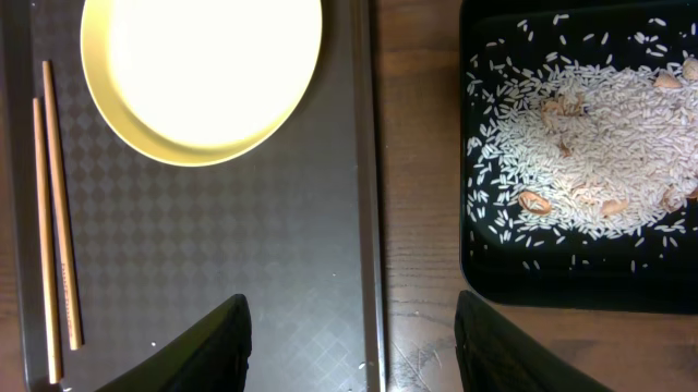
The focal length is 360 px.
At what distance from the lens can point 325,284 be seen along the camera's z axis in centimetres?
25.3

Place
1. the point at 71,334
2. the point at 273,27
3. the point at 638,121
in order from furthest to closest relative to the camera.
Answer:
1. the point at 71,334
2. the point at 273,27
3. the point at 638,121

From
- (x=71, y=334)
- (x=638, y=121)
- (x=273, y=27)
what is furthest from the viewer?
(x=71, y=334)

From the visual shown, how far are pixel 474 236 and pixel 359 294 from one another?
0.088 metres

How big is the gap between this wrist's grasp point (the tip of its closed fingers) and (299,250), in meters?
0.164

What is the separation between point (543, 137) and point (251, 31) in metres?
0.212

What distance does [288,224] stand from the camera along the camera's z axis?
0.256 meters

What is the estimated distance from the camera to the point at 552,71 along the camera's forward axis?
21.8 centimetres

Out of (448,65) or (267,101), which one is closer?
(448,65)

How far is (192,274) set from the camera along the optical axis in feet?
0.895

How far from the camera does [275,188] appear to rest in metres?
0.257

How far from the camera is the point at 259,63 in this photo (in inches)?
10.02

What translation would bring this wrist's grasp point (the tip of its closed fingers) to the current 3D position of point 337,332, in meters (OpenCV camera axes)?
(-0.006, 0.064, 0.158)

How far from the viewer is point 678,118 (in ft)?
0.667

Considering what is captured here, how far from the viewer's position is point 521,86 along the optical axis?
222mm

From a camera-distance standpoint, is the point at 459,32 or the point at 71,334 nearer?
the point at 459,32

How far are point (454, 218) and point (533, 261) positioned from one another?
5.7cm

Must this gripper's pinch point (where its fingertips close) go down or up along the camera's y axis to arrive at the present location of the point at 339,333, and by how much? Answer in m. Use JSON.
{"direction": "down", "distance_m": 0.065}

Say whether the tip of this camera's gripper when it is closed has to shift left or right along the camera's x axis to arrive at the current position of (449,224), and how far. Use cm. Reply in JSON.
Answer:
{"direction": "right", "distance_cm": 7.0}

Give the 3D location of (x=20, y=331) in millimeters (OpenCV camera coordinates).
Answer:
(-278, 117, 300)

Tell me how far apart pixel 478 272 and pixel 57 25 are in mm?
378

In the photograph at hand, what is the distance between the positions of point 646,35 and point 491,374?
9.37 inches

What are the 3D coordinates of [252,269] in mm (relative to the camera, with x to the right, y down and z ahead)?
(-69, 56, 263)

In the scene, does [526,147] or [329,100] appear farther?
[329,100]

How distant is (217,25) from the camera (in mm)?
259

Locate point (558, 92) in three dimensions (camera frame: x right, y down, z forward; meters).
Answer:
(0.132, -0.064, 0.217)

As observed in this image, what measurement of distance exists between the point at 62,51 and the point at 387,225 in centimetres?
29.8
